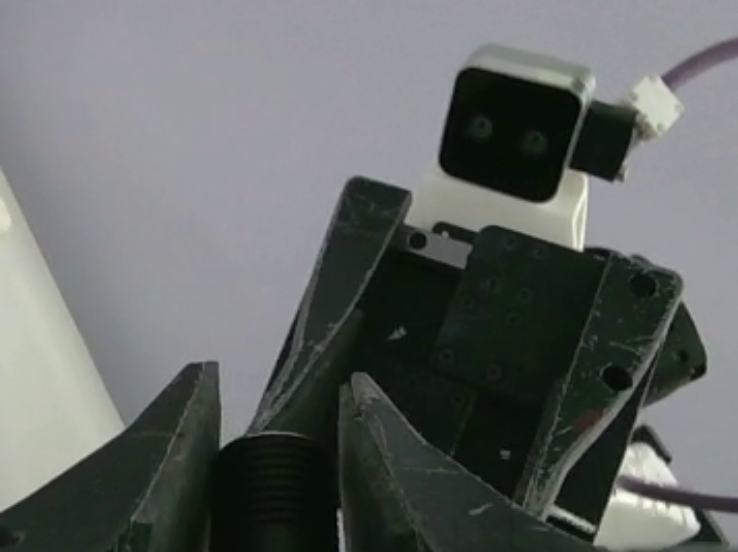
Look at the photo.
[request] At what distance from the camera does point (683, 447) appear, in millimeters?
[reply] It's 819mm away.
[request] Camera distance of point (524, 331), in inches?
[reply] Roughly 9.9in.
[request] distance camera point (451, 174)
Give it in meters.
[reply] Approximately 0.283m.
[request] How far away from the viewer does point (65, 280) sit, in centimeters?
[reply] It's roughly 82.9cm from the lens.
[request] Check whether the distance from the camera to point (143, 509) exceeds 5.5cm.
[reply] yes
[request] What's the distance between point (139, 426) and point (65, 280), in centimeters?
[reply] approx 77.8cm
